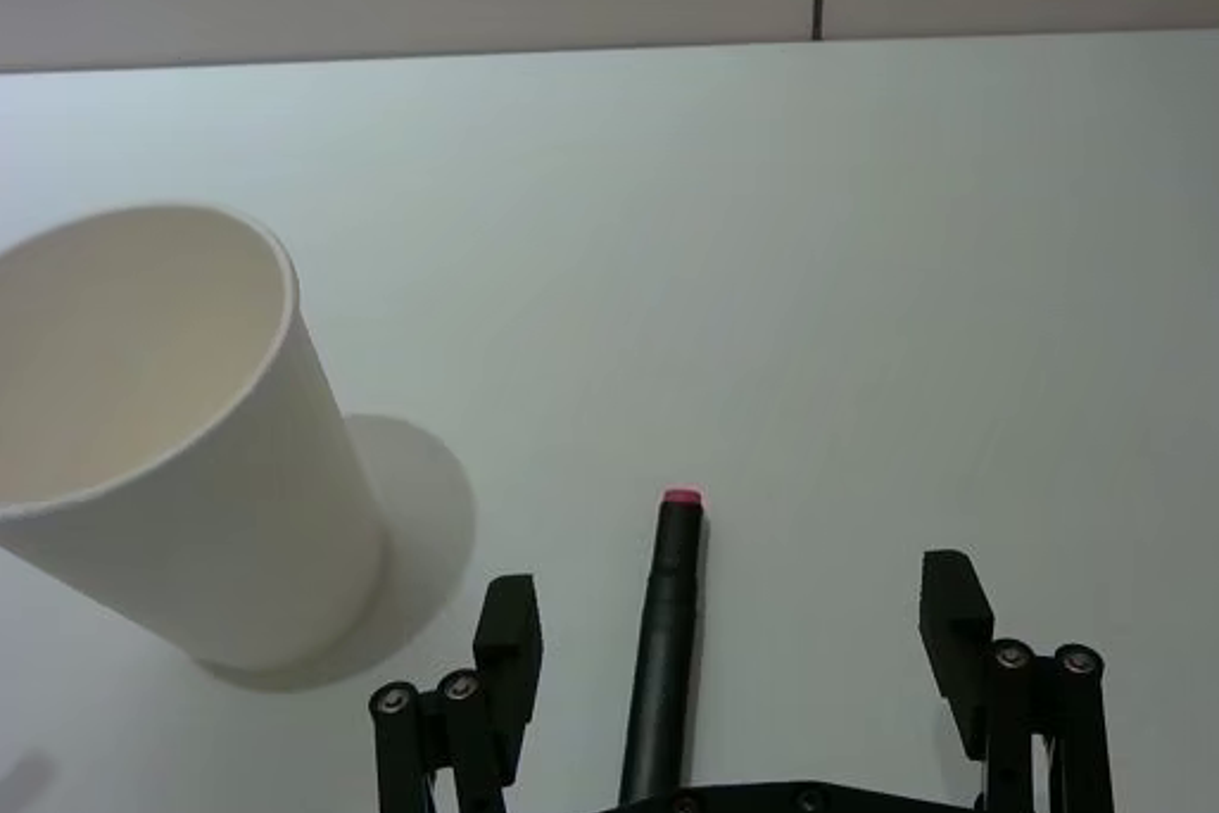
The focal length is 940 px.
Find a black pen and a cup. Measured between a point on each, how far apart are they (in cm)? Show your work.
Black pen: pixel (668, 626), depth: about 26.9 cm
Cup: pixel (224, 507), depth: about 20.6 cm
Difference in the image plane: about 10.7 cm
Depth difference = 26.9 - 20.6 = 6.3 cm
Distance = sqrt(difference in the image plane^2 + depth difference^2) = sqrt(10.7^2 + 6.3^2) = 12.4 cm
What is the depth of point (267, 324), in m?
0.243
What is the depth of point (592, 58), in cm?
46.6
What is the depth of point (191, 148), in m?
0.435
